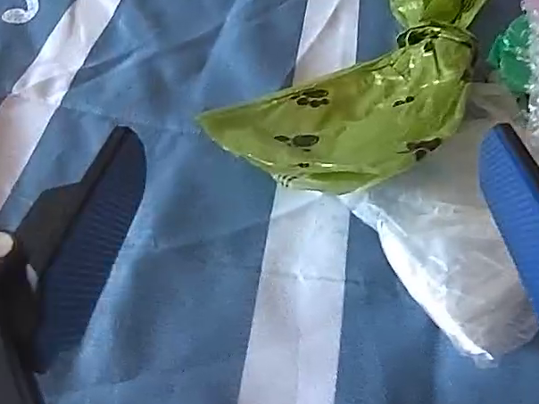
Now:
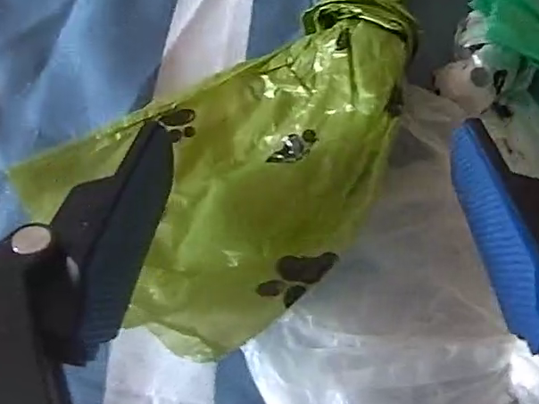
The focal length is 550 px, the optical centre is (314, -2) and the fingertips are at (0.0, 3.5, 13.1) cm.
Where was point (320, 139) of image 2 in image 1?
[419, 98]
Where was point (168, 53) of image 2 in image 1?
[299, 60]
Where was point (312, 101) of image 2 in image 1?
[410, 82]
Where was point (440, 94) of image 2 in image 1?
[494, 83]
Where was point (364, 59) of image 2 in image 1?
[445, 55]
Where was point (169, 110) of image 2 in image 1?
[309, 89]
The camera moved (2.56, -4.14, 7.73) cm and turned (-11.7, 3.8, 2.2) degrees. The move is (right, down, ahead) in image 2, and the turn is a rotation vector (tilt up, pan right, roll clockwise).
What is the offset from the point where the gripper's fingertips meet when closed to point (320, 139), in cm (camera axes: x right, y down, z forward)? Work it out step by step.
In image 1: (419, 98)
Lens distortion: small
With the camera's turn undone = (419, 98) rotated by (11.7, -3.8, -2.2) degrees = (382, -19)
Shift in y = -19 − 139 = -158 px
Pixels from centre = -19 − (-2) = -17 px
Depth = (focal length × move down − pixels from centre × move ahead) ÷ shift = (550 × (-4.14) − (-17) × 7.73) ÷ (-158) = (-2277 − (-131.41)) ÷ (-158) = -2145.59 ÷ (-158) = 13.6 cm
Right of the camera = (x − centre x) × depth ÷ focal length = (320 − 314) × 13.6 ÷ 550 = 0.1 cm
Down from the camera = (y − centre y) × depth ÷ focal length = (139 − (-2)) × 13.6 ÷ 550 = 3.5 cm
From the fingertips = (right, down, depth) − fingertips = (0.1, 3.5, 13.6) − (0.0, 3.5, 13.1) = (0.1, 0.0, 0.5) cm
Is that point where the fingertips would close? maybe
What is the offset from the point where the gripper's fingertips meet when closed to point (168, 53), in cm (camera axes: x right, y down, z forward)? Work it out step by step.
In image 1: (299, 60)
Lens distortion: small
With the camera's turn undone = (299, 60) rotated by (11.7, -3.8, -2.2) degrees = (263, -51)
Shift in y = -51 − 53 = -104 px
Pixels from centre = -51 − (-2) = -49 px
Depth = (focal length × move down − pixels from centre × move ahead) ÷ shift = (550 × (-4.14) − (-49) × 7.73) ÷ (-104) = (-2277 − (-378.77)) ÷ (-104) = -1898.23 ÷ (-104) = 18.3 cm
Right of the camera ≈ -5.0 cm
Down from the camera ≈ 1.9 cm
From the fingertips = (right, down, depth) − fingertips = (-5.0, 1.9, 18.3) − (0.0, 3.5, 13.1) = (-5.0, -1.6, 5.2) cm
Is that point where the fingertips would close? no
